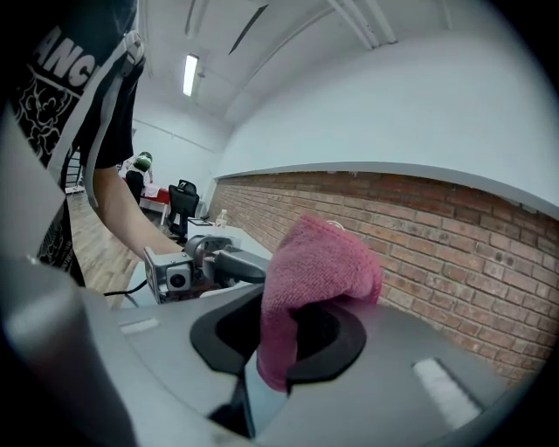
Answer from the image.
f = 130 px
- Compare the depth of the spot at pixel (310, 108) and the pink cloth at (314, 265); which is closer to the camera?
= pink cloth at (314, 265)
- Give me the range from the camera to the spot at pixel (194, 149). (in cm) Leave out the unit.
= 313.1
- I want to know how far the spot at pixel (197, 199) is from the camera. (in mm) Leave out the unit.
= 1629
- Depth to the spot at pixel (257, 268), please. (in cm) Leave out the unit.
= 12.5
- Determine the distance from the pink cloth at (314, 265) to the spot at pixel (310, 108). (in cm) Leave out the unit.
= 130.6
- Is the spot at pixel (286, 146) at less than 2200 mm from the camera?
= Yep
